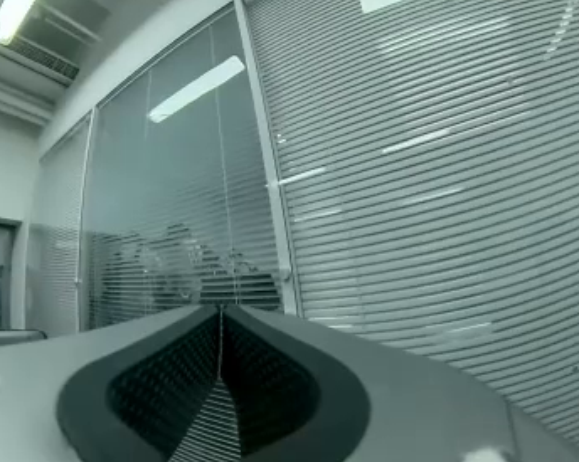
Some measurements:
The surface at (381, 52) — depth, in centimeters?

55.4 cm

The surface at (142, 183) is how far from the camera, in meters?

0.845 m

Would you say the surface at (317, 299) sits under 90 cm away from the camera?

yes

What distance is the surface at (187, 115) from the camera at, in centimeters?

78.5 cm

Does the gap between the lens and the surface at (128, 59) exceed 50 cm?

yes

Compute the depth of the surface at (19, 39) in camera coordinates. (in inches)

34.4 in

